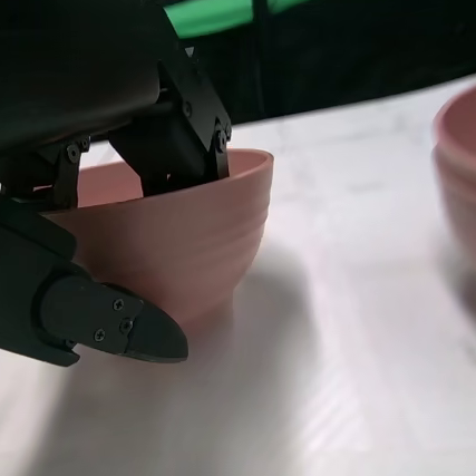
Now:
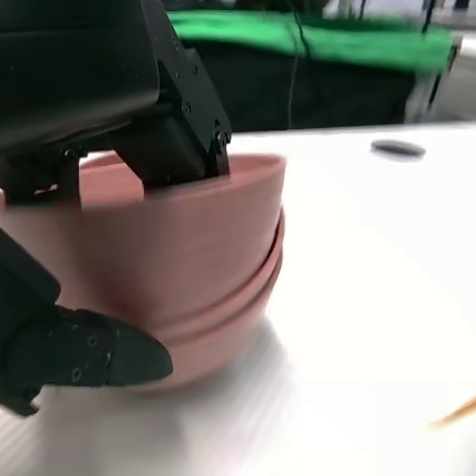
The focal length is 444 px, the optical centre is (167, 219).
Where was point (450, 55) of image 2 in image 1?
out of view
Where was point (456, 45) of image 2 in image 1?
out of view
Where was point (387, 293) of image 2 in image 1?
out of view
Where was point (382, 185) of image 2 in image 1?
out of view
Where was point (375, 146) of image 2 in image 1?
out of view
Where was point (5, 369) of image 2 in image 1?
on the gripper
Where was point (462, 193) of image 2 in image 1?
out of view
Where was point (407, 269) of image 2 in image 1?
out of view
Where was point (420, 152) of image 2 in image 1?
out of view
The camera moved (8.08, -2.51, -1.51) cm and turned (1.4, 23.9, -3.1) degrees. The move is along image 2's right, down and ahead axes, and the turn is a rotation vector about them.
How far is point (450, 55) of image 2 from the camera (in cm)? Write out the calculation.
Same point in image 1: out of view, so can't triangulate
Estimated depth ≈ 92.6 cm
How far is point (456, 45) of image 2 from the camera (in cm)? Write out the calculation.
Same point in image 1: out of view, so can't triangulate
Estimated depth ≈ 93.9 cm
